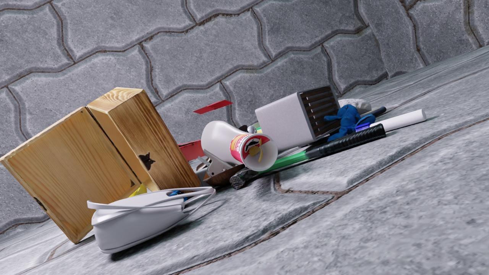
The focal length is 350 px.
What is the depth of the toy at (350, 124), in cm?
82.4
